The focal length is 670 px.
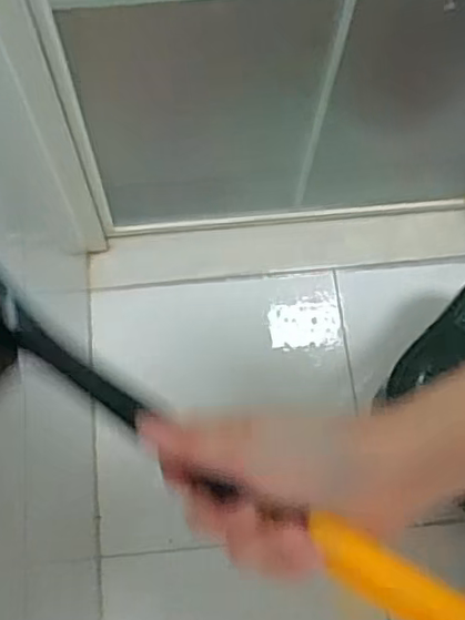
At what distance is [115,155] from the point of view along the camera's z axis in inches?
42.66

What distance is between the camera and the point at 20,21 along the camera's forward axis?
65.3cm

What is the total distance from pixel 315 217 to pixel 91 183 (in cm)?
35.6

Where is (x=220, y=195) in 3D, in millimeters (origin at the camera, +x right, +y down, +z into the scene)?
(-22, -203, 1203)

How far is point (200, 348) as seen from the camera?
1.056 metres

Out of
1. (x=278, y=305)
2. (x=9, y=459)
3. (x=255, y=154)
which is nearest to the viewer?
(x=9, y=459)

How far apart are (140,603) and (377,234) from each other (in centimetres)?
65.4

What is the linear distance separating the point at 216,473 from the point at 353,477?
59 mm

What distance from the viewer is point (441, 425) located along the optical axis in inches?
11.64

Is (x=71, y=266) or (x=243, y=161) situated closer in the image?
(x=71, y=266)

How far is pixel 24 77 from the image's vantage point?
2.317 ft

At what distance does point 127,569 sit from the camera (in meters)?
0.912

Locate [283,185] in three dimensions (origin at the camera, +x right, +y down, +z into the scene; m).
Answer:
(0.090, -0.220, 1.205)

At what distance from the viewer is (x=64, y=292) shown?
100.7cm

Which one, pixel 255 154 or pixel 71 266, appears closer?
pixel 71 266

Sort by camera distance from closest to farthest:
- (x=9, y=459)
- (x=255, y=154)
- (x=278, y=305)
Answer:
(x=9, y=459), (x=278, y=305), (x=255, y=154)

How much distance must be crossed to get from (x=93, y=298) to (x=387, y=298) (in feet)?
1.477

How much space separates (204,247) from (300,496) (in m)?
0.787

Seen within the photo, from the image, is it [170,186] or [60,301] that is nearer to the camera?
[60,301]

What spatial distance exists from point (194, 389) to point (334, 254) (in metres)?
0.305

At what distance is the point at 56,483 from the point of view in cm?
90.2

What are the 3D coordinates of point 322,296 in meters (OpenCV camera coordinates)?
(0.137, -0.020, 1.029)

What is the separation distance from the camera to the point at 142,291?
3.395ft
